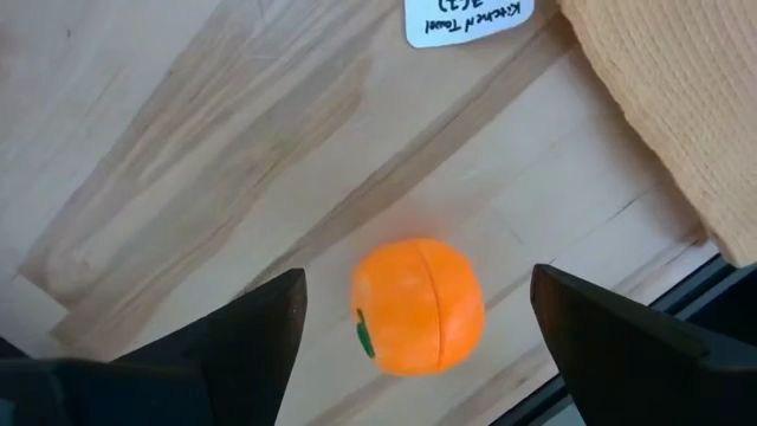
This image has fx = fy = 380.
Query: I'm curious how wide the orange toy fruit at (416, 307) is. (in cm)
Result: around 5 cm
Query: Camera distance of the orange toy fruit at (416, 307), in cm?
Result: around 13 cm
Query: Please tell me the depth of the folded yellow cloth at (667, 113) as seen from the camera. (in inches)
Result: around 6 in
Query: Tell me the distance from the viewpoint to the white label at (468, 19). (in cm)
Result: around 15 cm
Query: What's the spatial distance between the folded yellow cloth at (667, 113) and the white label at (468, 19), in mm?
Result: around 87 mm
